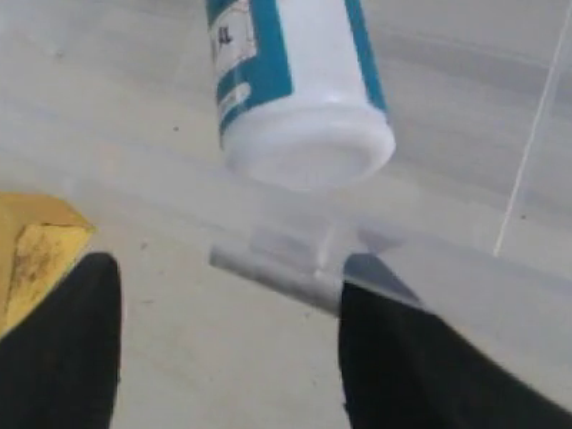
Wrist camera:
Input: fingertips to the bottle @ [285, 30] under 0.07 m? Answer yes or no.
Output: Yes
